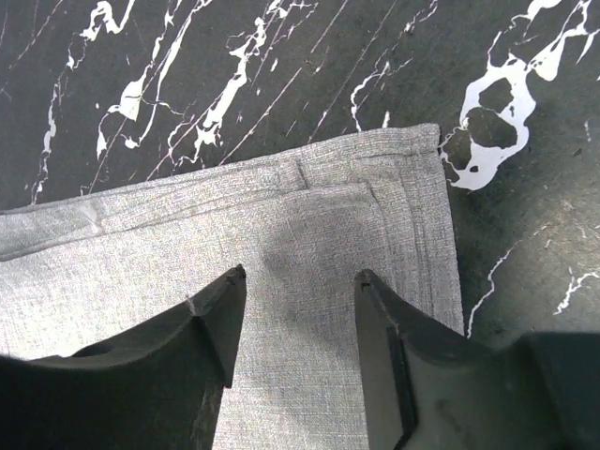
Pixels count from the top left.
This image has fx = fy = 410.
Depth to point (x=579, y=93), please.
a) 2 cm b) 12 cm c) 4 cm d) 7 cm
b) 12 cm
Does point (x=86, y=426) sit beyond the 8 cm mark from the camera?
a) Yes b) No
b) No
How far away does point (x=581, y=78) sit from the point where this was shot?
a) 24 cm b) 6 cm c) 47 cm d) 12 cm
d) 12 cm
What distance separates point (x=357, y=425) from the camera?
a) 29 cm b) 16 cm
b) 16 cm
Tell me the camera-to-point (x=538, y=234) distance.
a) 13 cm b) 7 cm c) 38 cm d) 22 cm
a) 13 cm
